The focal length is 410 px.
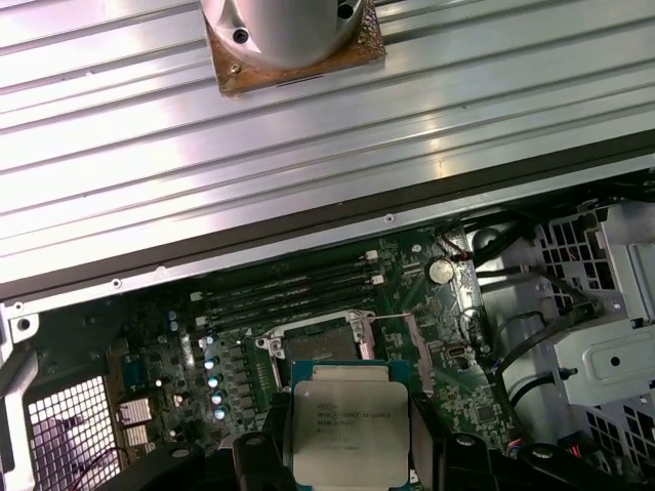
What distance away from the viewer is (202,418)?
0.34 metres

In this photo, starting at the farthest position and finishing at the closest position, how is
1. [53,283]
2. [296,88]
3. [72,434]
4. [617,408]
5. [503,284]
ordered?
[296,88]
[503,284]
[617,408]
[72,434]
[53,283]

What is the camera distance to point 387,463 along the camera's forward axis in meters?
0.15

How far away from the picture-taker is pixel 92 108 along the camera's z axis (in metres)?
0.38

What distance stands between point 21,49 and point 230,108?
0.680 feet

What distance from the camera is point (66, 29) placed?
0.39 metres

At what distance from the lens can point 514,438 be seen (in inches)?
12.96

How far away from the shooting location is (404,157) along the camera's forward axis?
375 mm

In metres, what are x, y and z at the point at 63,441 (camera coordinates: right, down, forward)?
(-0.165, 0.123, 0.250)

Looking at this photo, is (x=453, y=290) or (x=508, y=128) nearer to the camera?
(x=453, y=290)

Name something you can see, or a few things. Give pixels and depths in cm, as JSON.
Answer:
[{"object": "cpu", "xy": [350, 435], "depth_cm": 14.9}]

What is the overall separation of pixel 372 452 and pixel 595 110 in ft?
1.26

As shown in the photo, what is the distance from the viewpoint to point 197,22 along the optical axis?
390 mm

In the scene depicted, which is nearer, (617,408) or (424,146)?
(617,408)

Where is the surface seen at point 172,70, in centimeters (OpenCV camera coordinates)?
(-14.8, -16.7, 38.6)

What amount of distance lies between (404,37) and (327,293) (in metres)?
0.26

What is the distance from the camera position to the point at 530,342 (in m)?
0.28

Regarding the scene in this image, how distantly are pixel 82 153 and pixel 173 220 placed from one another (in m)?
0.11
